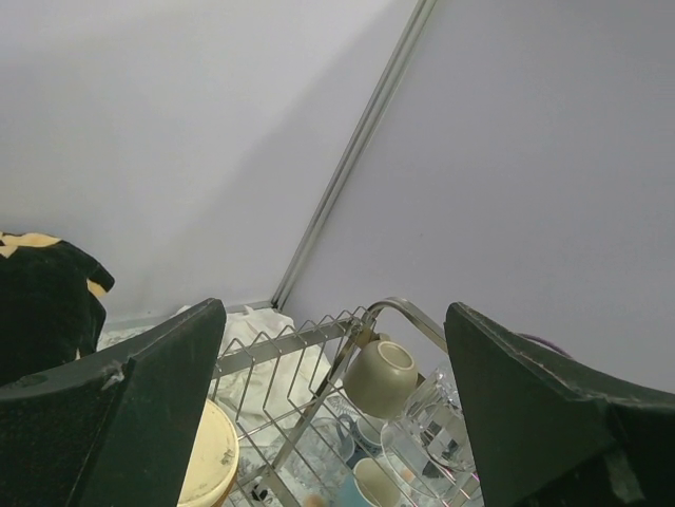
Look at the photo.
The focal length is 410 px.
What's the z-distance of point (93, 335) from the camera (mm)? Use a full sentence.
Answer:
From the lens, point (93, 335) is about 559 millimetres away.
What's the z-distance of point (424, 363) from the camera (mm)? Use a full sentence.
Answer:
From the lens, point (424, 363) is about 887 millimetres away.
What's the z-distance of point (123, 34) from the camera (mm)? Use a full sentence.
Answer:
From the lens, point (123, 34) is about 530 millimetres away.
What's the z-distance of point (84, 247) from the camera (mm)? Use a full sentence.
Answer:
From the lens, point (84, 247) is about 671 millimetres away.
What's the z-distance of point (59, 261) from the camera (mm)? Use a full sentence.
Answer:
From the lens, point (59, 261) is about 529 millimetres away.
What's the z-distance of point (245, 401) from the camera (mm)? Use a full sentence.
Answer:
From the lens, point (245, 401) is about 725 millimetres away.
